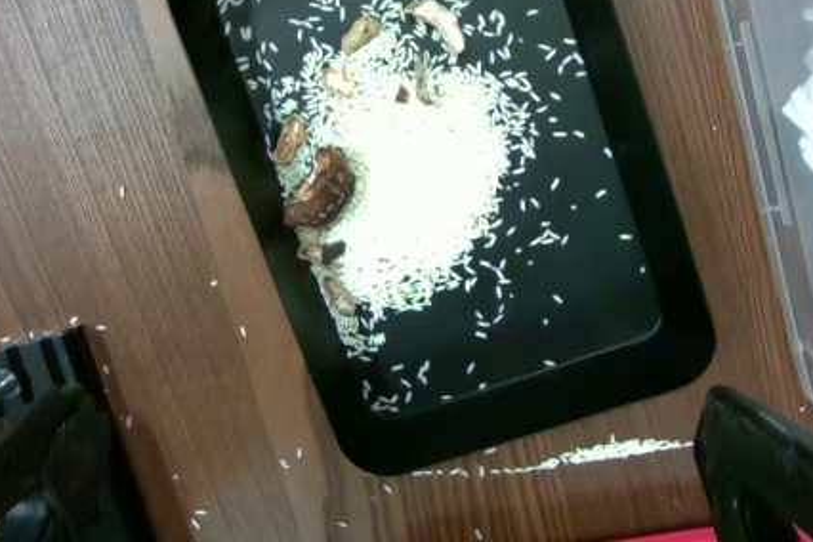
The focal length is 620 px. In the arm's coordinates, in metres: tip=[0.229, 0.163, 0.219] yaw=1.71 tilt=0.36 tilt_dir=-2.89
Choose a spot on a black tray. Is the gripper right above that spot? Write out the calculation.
Black tray: pixel (630, 239)
Going straight down, the gripper lands at: (418, 220)
Offset right in the image ~ 0.110 m
Offset up in the image ~ -0.008 m
Image right, in the arm's axes = (cos(yaw), sin(yaw)) = (cos(1.71), sin(1.71)) = (-0.139, 0.990)
Image up, in the arm's axes = (-sin(yaw), cos(yaw)) = (-0.990, -0.139)
Move = offset right * image right + offset up * image up = 0.110 * (-0.139, 0.990) + (-0.008) * (-0.990, -0.139) = (-0.007, 0.110) m
Goal = tip + move = (0.229, 0.163) + (-0.007, 0.110) = (0.222, 0.273) m
Distance to move = sqrt((-0.007)**2 + 0.110**2) = 0.110 m
Lined up (within 0.02 m)? 0.110 >= 0.02, so no
